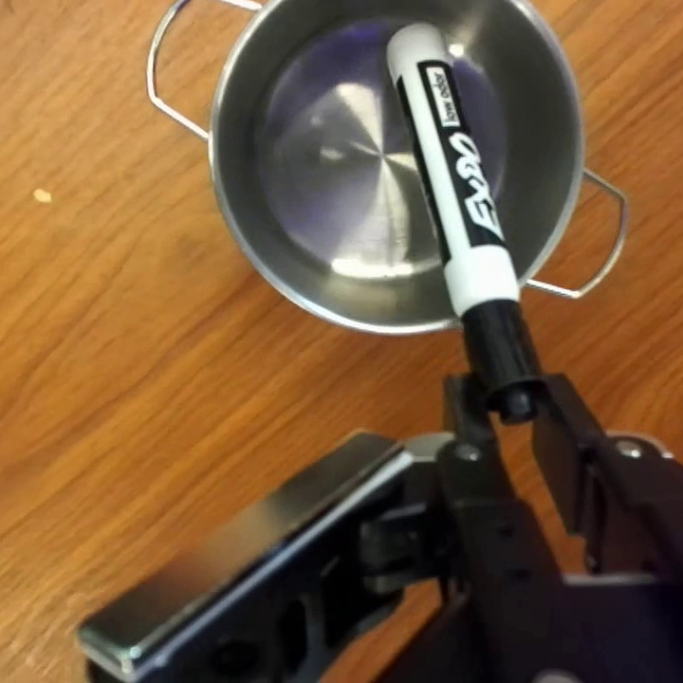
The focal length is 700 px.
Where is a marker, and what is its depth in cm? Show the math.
Position in the image: (477, 264)
Endpoints: (437, 231), (497, 215)
Apparent size = √((497 − 437)² + (231 − 215)²) = 62 px
Physical size ≈ 1.6 cm
Distance = focal length × physical size ÷ apparent size = 700 × 1.6 ÷ 62 = 18.1 cm
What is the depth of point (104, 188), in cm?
23.6
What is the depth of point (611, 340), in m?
0.262
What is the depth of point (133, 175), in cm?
23.6
